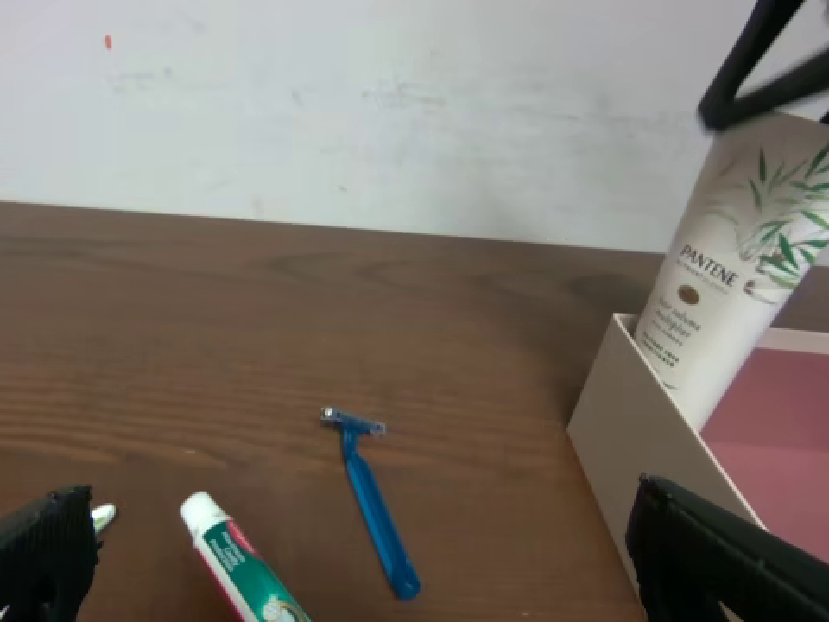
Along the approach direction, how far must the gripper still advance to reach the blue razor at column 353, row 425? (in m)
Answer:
About 0.212 meters
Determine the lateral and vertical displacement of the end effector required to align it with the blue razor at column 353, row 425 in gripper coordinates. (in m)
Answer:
0.001 meters right; 0.145 meters down
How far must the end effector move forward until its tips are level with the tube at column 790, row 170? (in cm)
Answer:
About 16.2 centimeters
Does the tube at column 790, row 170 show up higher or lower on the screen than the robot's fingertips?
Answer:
Higher
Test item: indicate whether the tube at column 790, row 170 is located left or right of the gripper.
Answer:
Right
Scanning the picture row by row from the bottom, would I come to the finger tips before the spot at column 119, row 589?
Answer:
No
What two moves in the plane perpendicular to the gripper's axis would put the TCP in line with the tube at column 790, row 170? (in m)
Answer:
0.182 meters right; 0.024 meters up
